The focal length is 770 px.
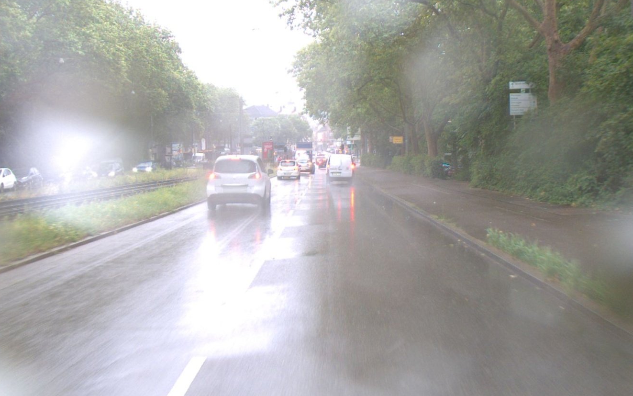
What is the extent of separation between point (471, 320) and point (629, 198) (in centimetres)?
1286

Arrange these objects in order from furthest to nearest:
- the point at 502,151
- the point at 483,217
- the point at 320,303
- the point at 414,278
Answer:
the point at 502,151 → the point at 483,217 → the point at 414,278 → the point at 320,303

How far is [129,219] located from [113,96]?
47472 millimetres

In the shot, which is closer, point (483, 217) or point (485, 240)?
point (485, 240)

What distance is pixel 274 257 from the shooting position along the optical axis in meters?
12.3

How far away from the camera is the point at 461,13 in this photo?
32.1m

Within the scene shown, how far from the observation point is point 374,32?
46239mm

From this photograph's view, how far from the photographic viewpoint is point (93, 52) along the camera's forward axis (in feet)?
196

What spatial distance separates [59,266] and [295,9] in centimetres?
4192

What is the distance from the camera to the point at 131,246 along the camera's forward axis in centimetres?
1415

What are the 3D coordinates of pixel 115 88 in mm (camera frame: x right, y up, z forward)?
(-16350, 8478, 63658)

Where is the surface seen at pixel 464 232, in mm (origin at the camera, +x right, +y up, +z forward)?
(2942, -653, 15217)

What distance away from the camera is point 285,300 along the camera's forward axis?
8491mm

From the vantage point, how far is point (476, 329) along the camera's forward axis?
7.03 meters

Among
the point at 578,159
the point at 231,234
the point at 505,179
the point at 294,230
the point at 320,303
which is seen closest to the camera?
the point at 320,303

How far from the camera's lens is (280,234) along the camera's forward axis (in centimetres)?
1577

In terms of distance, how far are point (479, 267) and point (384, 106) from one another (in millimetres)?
67430

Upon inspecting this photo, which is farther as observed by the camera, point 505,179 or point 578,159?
point 505,179

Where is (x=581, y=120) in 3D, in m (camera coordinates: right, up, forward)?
(6.96, 1.93, 19.87)

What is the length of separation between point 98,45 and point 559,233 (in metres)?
52.5

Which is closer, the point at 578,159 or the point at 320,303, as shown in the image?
the point at 320,303

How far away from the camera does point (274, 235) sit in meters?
15.9

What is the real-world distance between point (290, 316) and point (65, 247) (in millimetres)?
7119
